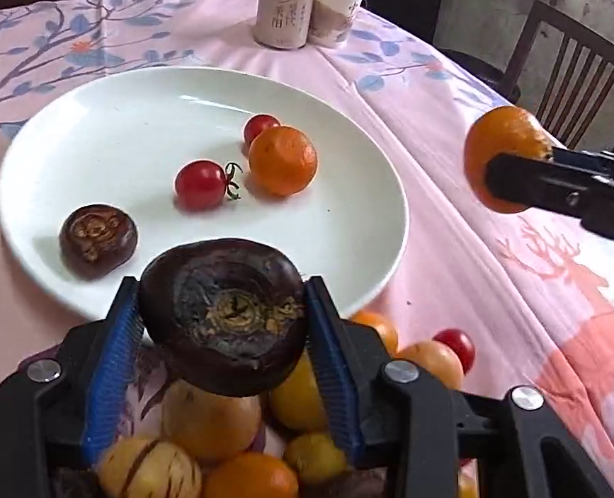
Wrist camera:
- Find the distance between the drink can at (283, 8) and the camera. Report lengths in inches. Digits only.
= 17.3
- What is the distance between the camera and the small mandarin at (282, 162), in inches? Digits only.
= 10.6
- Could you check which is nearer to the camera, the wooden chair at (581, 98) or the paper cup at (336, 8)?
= paper cup
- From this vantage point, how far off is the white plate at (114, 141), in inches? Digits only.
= 11.3
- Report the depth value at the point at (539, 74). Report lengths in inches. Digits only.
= 51.4
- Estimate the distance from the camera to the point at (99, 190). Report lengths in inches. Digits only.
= 10.1
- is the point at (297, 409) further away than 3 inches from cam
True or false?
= true
